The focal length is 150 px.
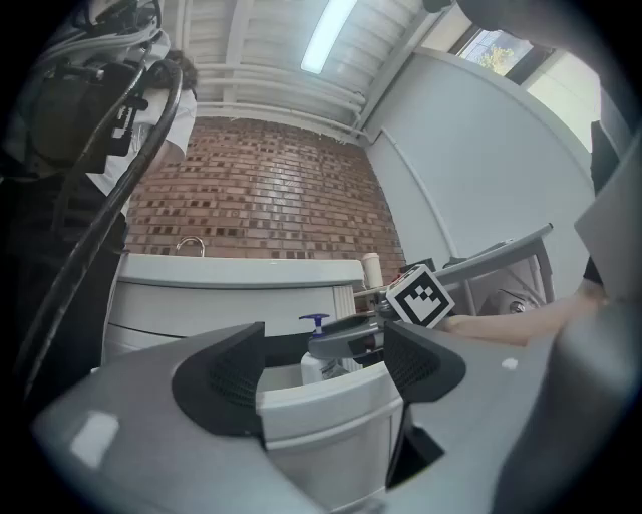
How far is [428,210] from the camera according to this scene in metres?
1.096

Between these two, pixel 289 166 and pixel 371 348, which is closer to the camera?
pixel 371 348

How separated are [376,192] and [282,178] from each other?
36.76 inches

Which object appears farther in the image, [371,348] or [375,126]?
[375,126]

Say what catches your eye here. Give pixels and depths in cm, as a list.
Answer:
- bottle [315, 369]: 17.4 cm

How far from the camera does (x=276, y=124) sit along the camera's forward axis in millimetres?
1224

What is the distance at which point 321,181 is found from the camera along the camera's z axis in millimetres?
1140

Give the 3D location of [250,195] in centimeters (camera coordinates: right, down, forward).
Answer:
(-45.1, -37.6, 86.1)

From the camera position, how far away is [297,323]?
0.978ft

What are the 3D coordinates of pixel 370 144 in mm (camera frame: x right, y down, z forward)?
(618, -1421, 1632)

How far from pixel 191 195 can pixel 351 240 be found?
42.64 inches

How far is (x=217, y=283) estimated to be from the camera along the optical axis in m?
0.235

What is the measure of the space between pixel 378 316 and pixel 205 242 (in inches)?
33.57

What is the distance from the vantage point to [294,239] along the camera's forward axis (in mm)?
875

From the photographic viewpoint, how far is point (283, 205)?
92.6cm

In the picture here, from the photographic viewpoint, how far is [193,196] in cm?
71.2

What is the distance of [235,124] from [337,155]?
104.3 centimetres
